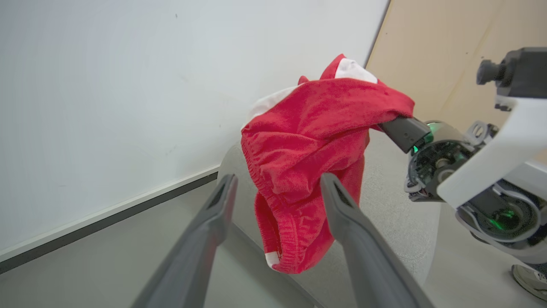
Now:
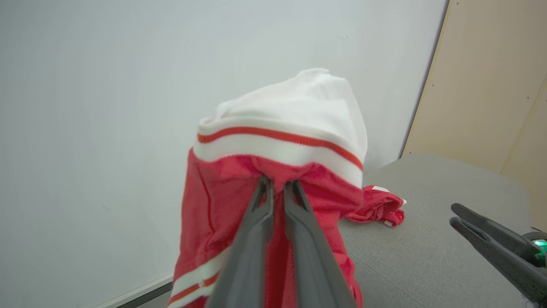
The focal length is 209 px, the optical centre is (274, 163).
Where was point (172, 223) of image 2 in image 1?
[82, 162]
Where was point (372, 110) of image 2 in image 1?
[319, 55]
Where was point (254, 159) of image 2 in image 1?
moved
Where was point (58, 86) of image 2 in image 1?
out of view
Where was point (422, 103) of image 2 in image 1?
[370, 56]
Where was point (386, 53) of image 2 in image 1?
out of view
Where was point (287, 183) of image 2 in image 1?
moved
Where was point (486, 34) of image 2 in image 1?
out of view
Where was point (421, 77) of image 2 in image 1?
[372, 29]
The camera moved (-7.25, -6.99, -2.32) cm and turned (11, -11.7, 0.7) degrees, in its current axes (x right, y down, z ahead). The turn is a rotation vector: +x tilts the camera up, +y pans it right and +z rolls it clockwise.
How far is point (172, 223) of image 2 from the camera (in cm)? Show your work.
In image 1: (82, 162)
Lens distortion: too large to triangulate
Estimated depth ≈ 61.3 cm
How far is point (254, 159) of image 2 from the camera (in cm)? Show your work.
In image 1: it moved, so can't triangulate
Estimated depth ≈ 9.8 cm
